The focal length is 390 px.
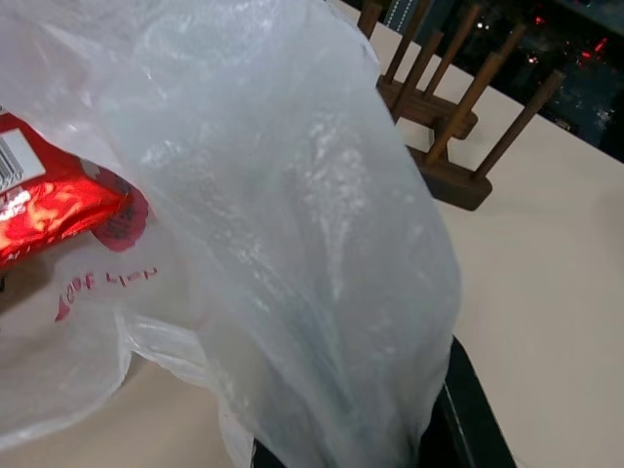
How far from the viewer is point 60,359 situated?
15.0 centimetres

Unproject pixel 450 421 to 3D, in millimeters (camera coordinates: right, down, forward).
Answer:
(22, 29, 58)

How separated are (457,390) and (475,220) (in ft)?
0.779

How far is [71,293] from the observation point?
0.166 metres

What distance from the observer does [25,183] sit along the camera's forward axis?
0.425 ft

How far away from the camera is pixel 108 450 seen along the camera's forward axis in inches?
5.14

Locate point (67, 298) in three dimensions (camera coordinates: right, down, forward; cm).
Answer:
(-10.3, 2.8, 16.5)

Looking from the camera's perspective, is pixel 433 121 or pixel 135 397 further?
pixel 433 121

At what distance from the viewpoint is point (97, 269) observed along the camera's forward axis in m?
0.169

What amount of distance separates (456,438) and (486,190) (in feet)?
0.828

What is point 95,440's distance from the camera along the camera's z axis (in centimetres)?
13.2

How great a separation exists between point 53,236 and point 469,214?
0.837ft

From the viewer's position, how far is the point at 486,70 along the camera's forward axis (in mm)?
240

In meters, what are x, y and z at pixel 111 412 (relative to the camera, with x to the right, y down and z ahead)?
(-0.072, 0.066, 0.140)

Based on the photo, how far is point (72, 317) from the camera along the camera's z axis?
16.1 centimetres

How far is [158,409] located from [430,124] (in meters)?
0.299

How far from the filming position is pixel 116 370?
15.1cm

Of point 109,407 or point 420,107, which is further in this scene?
point 420,107

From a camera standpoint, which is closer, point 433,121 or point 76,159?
point 76,159

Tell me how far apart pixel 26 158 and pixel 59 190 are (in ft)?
0.049

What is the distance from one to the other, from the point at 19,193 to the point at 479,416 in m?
0.149
